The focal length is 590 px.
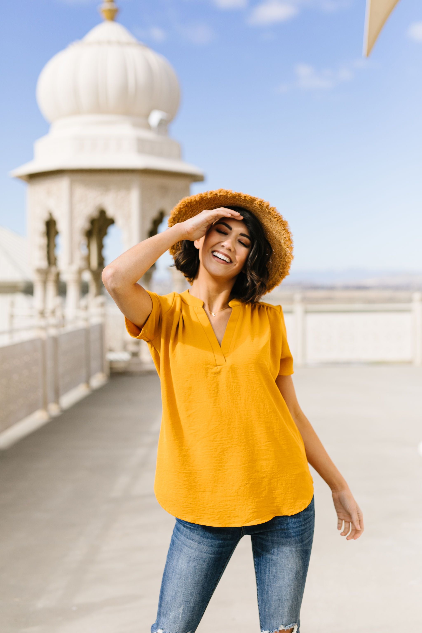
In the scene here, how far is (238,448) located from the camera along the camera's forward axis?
1.44 metres

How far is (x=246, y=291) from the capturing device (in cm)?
163

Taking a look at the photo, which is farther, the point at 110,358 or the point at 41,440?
the point at 110,358

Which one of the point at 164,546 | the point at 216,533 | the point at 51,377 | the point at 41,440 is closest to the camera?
the point at 216,533

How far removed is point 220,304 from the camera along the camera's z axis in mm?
1603

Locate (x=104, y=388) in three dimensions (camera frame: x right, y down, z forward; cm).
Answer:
(-159, 108, 877)

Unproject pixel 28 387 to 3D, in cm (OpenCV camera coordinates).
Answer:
(-188, 73, 604)

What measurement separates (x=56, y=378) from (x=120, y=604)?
4.61m

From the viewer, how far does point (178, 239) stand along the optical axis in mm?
1484

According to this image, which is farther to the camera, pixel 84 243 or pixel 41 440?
pixel 84 243

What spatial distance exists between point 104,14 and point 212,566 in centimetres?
1118

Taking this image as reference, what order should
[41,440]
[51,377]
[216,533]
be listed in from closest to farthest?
[216,533], [41,440], [51,377]

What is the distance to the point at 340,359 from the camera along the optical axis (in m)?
11.4

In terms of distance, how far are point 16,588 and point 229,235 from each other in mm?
2239

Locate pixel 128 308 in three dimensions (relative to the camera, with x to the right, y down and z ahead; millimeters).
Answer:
(-204, -19, 1445)

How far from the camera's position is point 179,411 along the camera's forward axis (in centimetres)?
148

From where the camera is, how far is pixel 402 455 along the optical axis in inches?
206

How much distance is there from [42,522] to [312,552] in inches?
66.2

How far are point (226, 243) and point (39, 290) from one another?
9.38 metres

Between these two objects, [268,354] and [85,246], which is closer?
[268,354]

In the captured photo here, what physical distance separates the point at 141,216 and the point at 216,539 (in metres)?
8.69

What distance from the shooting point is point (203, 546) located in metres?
1.44

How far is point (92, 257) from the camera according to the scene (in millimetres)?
11711
